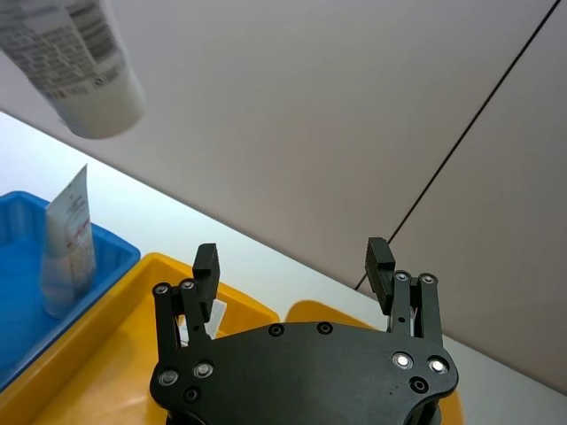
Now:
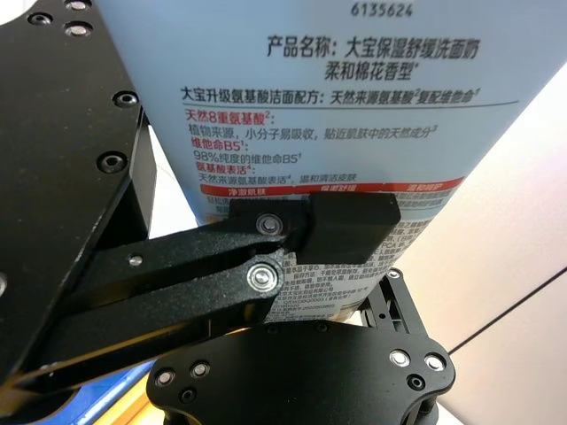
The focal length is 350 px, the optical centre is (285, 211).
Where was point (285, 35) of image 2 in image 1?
out of view
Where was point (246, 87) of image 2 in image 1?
out of view
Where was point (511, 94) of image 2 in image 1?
out of view
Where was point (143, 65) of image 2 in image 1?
out of view
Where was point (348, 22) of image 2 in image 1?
out of view
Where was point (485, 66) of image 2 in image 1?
out of view
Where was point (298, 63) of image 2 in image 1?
out of view
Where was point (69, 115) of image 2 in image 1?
out of view
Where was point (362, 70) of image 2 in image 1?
out of view
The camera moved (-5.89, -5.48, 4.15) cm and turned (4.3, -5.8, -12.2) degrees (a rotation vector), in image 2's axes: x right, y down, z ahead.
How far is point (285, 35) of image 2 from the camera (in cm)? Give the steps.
Same point in image 1: out of view, so can't triangulate
Depth by eye ≈ 5.3 cm
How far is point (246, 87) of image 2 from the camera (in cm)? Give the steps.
Same point in image 1: out of view, so can't triangulate
Depth by eye ≈ 6.0 cm
